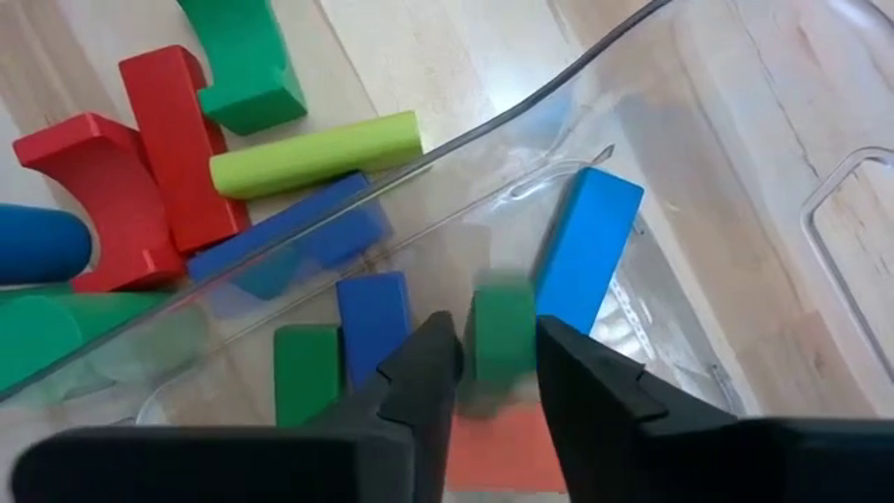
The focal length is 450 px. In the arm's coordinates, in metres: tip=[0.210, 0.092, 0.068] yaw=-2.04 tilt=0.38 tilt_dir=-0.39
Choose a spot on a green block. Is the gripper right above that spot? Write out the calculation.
Green block: at (305, 343)
Going straight down, the gripper lands at: (497, 331)
Offset right in the image ≈ -0.066 m
Offset up in the image ≈ -0.013 m
Image right, in the arm's axes = (cos(yaw), sin(yaw)) = (cos(-2.04), sin(-2.04)) = (-0.452, -0.892)
Image up, in the arm's axes = (-sin(yaw), cos(yaw)) = (0.892, -0.452)
Move = offset right * image right + offset up * image up = -0.066 * (-0.452, -0.892) + (-0.013) * (0.892, -0.452) = (0.018, 0.065) m
Goal = tip + move = (0.210, 0.092) + (0.018, 0.065) = (0.228, 0.157) m
Length of the move = sqrt(0.018^2 + 0.065^2) = 0.067 m
Lined up (within 0.02 m)? 0.067 >= 0.02, so no
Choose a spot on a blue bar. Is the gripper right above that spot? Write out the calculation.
Blue bar: at (594, 224)
Going straight down, the gripper lands at: (497, 331)
Offset right in the image ≈ 0.039 m
Offset up in the image ≈ 0.031 m
Image right, in the arm's axes = (cos(yaw), sin(yaw)) = (cos(-2.04), sin(-2.04)) = (-0.452, -0.892)
Image up, in the arm's axes = (-sin(yaw), cos(yaw)) = (0.892, -0.452)
Move = offset right * image right + offset up * image up = 0.039 * (-0.452, -0.892) + 0.031 * (0.892, -0.452) = (0.010, -0.049) m
Goal = tip + move = (0.210, 0.092) + (0.010, -0.049) = (0.220, 0.043) m
Length of the move = sqrt(0.010^2 + (-0.049)^2) = 0.050 m
Lined up (within 0.02 m)? 0.050 >= 0.02, so no
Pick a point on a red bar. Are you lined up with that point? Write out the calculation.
Red bar: at (162, 77)
Going straight down, the gripper lands at: (497, 331)
Offset right in the image ≈ -0.122 m
Offset up in the image ≈ 0.085 m
Image right, in the arm's axes = (cos(yaw), sin(yaw)) = (cos(-2.04), sin(-2.04)) = (-0.452, -0.892)
Image up, in the arm's axes = (-sin(yaw), cos(yaw)) = (0.892, -0.452)
Move = offset right * image right + offset up * image up = -0.122 * (-0.452, -0.892) + 0.085 * (0.892, -0.452) = (0.131, 0.070) m
Goal = tip + move = (0.210, 0.092) + (0.131, 0.070) = (0.341, 0.162) m
Length of the move = sqrt(0.131^2 + 0.070^2) = 0.149 m
Lined up (within 0.02 m)? 0.149 >= 0.02, so no
